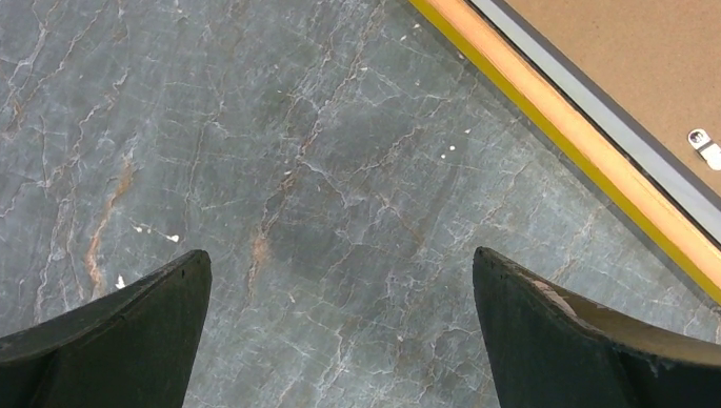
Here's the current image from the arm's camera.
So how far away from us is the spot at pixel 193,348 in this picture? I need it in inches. Approx. 5.1in.
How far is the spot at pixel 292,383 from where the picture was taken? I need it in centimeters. Approx. 28.8cm.
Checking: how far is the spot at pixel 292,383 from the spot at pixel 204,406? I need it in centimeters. Approx. 6.0cm.
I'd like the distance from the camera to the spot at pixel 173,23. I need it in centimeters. Approx. 28.4cm.
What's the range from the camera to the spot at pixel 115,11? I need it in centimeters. Approx. 28.6cm.
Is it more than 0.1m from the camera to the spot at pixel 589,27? Yes.
